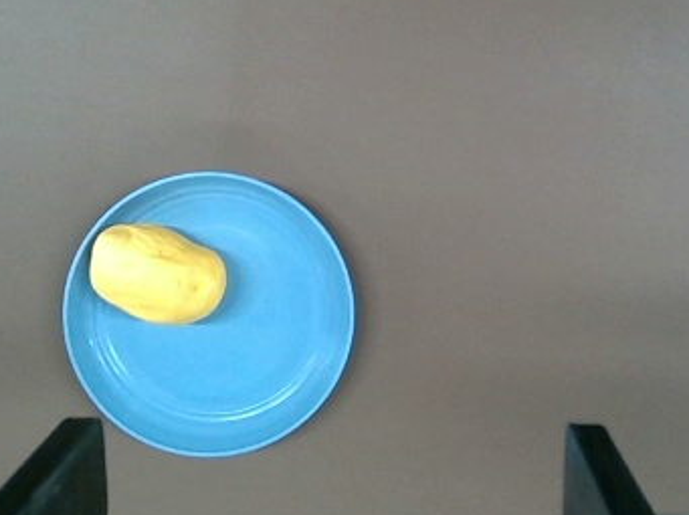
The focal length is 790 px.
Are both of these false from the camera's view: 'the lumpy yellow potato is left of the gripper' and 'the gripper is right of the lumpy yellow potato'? no
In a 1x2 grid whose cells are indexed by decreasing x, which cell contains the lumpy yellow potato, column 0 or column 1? column 1
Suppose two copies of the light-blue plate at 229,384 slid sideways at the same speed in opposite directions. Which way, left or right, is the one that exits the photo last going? right
